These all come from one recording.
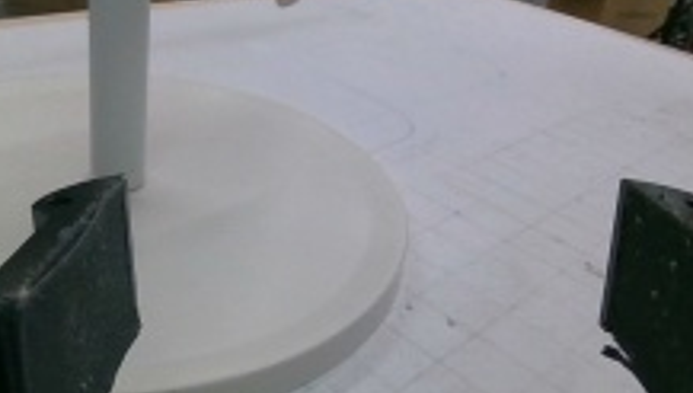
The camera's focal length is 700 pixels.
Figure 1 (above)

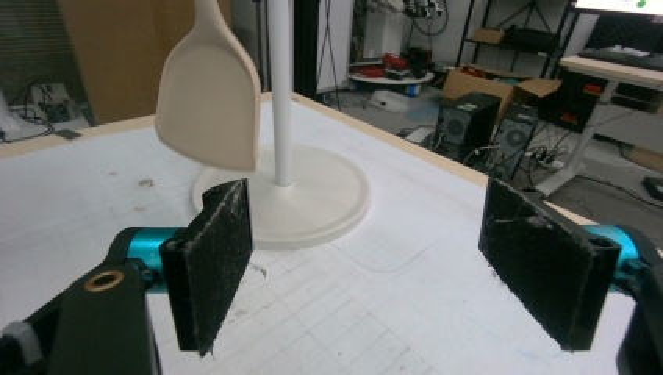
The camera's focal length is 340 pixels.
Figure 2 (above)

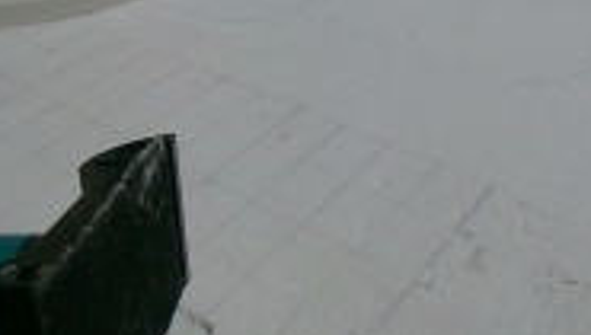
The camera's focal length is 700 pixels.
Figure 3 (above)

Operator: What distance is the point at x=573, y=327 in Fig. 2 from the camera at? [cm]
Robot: 6.8 cm.
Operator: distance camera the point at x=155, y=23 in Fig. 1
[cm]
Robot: 44.3 cm.
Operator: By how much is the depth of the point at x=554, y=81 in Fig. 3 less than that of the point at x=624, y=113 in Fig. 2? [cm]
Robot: 127.0 cm.
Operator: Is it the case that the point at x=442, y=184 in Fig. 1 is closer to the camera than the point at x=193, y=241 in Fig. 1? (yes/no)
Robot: No.
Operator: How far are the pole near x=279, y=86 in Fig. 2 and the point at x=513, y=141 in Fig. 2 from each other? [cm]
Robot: 158.4 cm.
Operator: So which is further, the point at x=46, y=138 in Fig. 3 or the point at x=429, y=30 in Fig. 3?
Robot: The point at x=429, y=30 in Fig. 3.
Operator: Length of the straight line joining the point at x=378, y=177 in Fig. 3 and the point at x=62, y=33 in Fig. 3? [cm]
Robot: 16.9 cm.
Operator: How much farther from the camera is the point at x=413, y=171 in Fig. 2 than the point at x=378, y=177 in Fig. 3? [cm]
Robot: 25.4 cm.
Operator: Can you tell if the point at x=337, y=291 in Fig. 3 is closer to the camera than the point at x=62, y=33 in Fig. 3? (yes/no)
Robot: Yes.
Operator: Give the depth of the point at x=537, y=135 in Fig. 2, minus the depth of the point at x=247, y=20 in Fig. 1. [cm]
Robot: 190.1 cm.
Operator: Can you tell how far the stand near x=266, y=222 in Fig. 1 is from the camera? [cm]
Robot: 24.1 cm.
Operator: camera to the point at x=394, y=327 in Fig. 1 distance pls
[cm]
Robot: 21.9 cm.
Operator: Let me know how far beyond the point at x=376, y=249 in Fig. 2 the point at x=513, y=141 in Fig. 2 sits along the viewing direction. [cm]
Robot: 128.5 cm.
